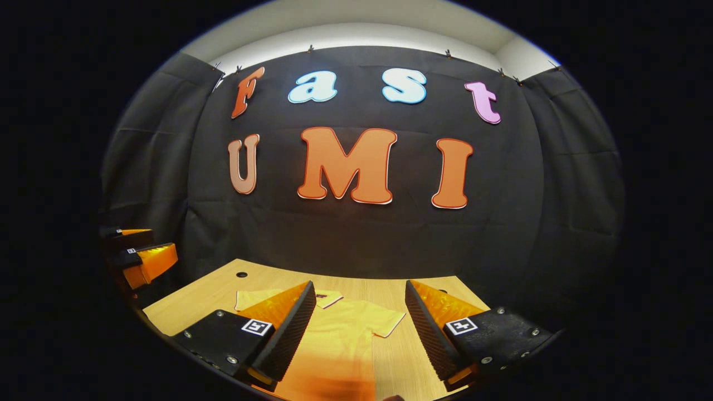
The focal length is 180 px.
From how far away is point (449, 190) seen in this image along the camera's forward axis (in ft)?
1.990

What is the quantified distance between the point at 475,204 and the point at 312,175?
655mm

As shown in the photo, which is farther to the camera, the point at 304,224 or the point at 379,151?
the point at 304,224

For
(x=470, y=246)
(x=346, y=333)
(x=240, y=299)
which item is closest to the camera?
(x=346, y=333)

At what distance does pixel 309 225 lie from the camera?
665 millimetres

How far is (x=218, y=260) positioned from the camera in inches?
27.17

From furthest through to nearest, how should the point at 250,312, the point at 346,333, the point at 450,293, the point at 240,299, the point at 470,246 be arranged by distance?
the point at 470,246 > the point at 450,293 > the point at 240,299 > the point at 346,333 > the point at 250,312

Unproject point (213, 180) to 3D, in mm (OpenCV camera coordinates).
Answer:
(-675, -131, 627)

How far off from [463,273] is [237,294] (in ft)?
3.121

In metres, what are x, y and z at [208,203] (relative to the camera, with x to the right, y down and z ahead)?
(-0.707, -0.013, 0.630)

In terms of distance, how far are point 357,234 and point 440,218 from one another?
32.5 cm

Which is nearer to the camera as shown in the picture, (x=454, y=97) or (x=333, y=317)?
(x=333, y=317)

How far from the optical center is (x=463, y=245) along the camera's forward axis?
0.654m

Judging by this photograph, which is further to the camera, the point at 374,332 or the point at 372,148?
the point at 372,148

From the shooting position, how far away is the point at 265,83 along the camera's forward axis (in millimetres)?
558

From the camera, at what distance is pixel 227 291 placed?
0.434 m

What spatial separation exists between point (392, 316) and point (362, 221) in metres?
0.388

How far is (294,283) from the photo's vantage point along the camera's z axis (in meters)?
0.602

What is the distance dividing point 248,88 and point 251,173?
51.5cm

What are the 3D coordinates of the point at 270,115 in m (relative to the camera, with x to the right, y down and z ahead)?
(-0.360, -0.423, 0.589)

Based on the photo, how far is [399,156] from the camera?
595 millimetres

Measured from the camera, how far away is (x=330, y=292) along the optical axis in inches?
21.80

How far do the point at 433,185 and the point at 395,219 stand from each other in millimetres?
197
